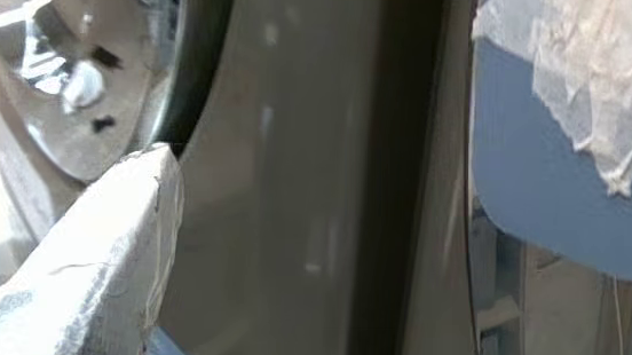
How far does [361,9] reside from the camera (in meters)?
0.289

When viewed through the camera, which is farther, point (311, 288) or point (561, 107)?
point (311, 288)

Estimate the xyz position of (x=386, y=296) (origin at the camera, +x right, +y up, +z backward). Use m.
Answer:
(0.033, -0.056, -0.349)

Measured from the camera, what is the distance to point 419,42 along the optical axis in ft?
0.977

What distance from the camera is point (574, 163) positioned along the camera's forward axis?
0.331 feet

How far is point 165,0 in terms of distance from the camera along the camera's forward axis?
35.4 centimetres

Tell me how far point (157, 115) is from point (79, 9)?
0.144m

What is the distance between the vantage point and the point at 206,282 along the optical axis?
1.342 ft

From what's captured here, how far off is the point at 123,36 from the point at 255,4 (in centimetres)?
11.8

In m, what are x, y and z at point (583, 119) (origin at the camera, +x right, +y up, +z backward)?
(0.036, 0.008, -0.097)

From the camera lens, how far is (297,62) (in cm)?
31.0

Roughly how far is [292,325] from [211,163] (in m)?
0.089

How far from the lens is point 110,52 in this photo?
0.429m

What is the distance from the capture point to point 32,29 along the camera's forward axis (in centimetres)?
56.9

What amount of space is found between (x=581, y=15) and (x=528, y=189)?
2.8 cm

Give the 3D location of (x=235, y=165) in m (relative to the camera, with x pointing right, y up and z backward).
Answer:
(-0.037, 0.006, -0.356)

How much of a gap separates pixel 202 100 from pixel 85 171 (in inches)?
6.12

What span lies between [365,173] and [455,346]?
104 millimetres

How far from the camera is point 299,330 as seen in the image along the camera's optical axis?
14.43 inches

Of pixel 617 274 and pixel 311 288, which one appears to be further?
pixel 311 288
